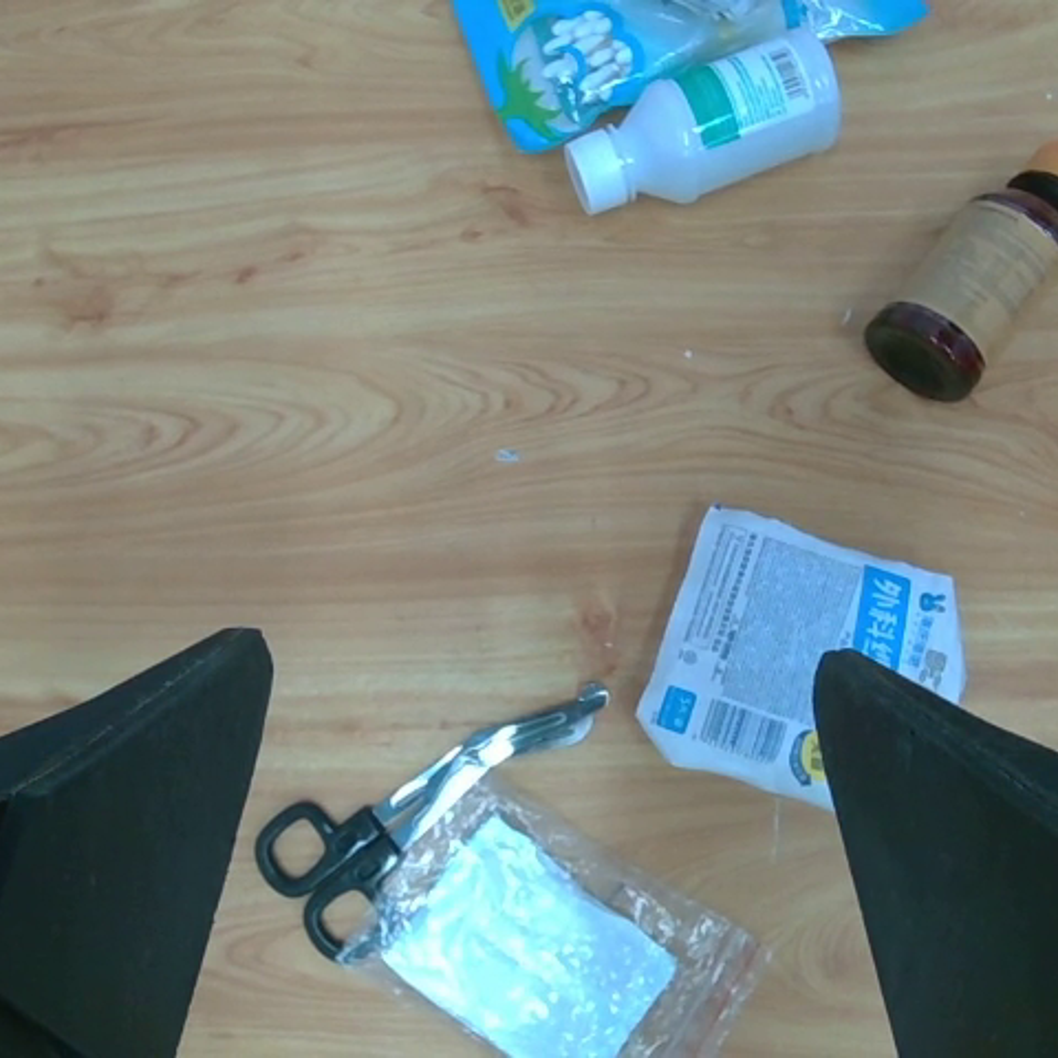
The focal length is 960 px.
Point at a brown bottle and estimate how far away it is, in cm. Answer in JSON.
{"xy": [968, 276], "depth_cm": 33.2}
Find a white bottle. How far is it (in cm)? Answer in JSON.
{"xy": [704, 122], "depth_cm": 34.7}
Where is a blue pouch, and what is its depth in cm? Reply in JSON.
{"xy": [583, 45], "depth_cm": 38.0}
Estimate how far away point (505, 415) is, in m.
0.383
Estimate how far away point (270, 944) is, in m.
0.361
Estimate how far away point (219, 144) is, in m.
0.409
